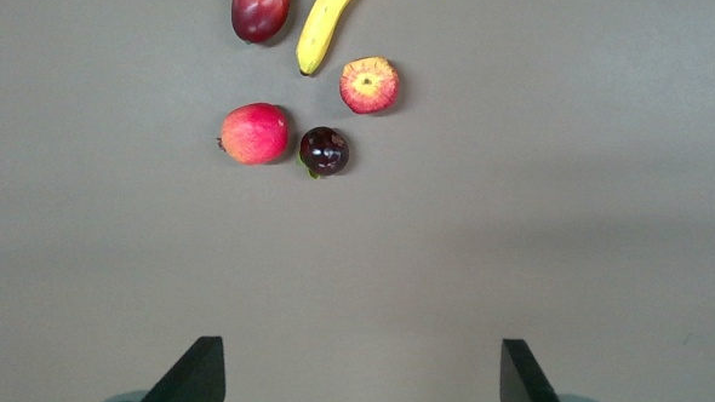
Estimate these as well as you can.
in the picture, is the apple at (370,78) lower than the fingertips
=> no
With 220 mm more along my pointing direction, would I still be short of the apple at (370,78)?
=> yes
